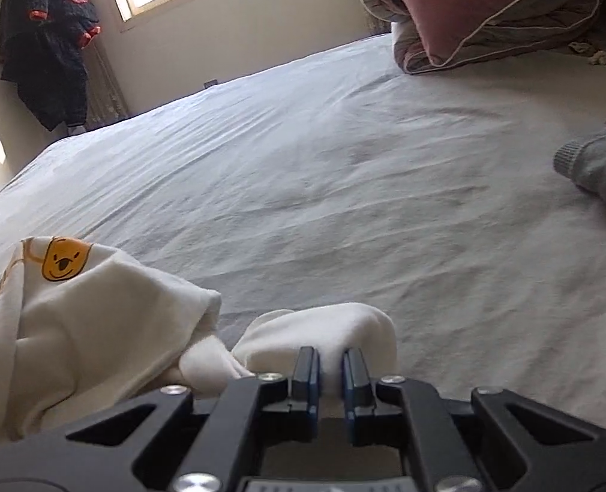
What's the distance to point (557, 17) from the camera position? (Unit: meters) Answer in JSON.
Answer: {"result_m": 0.697}
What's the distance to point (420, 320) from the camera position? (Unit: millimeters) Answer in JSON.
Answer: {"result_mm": 294}
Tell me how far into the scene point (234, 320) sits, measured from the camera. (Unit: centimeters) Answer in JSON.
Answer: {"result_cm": 36.5}
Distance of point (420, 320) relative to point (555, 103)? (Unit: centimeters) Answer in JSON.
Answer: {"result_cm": 39.6}
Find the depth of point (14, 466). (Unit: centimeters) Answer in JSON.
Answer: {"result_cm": 5.3}
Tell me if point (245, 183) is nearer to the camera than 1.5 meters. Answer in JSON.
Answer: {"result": true}
